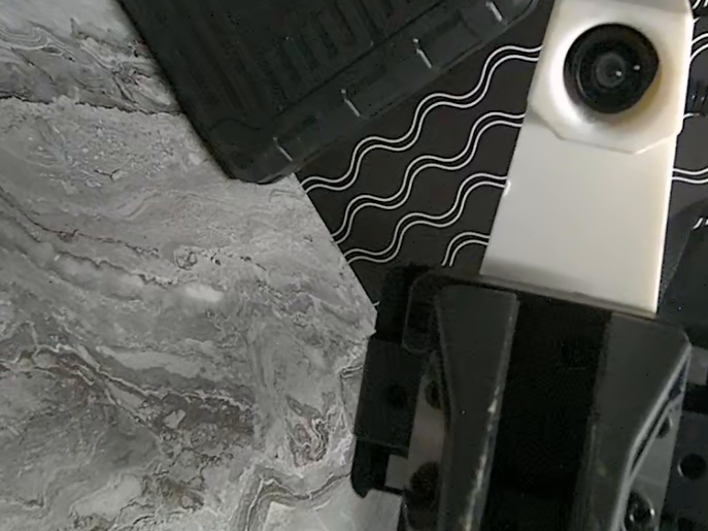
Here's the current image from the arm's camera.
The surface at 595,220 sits 7.1 inches from the camera.
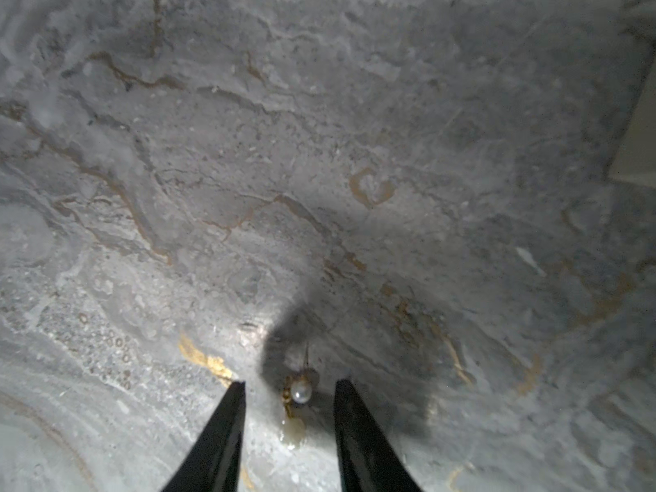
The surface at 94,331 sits 4.4 inches from the camera.
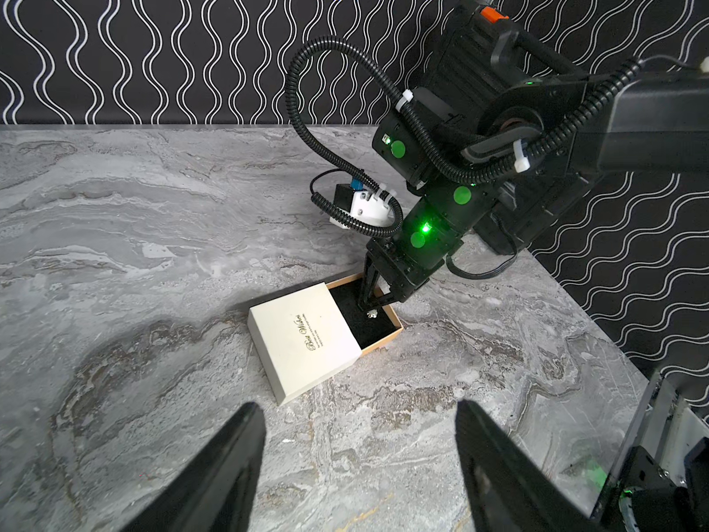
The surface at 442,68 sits 22.0 inches from the camera.
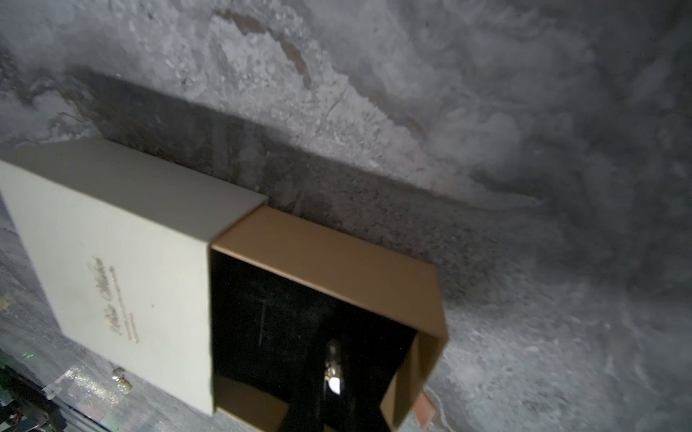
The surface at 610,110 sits 2.4 inches from the camera.
